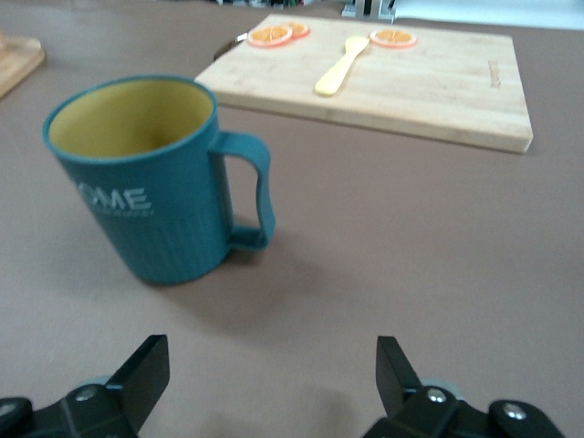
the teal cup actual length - 11.9 cm
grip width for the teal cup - 8.0 cm
